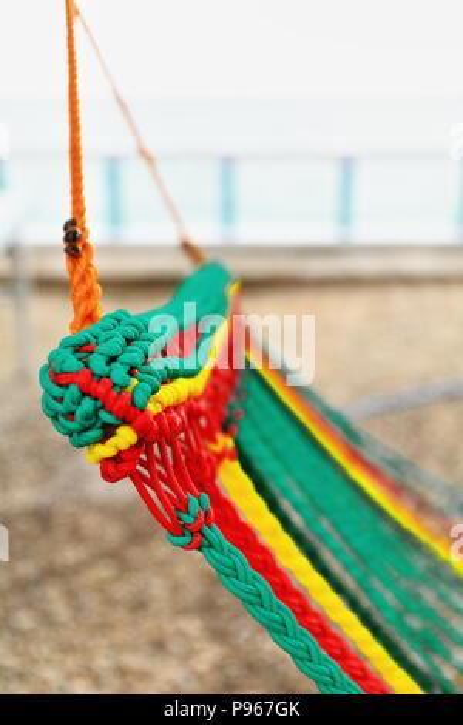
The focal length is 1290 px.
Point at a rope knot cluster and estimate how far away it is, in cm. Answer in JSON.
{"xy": [104, 380], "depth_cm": 106.1}
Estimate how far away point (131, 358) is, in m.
1.09
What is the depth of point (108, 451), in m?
1.07
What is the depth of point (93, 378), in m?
1.06
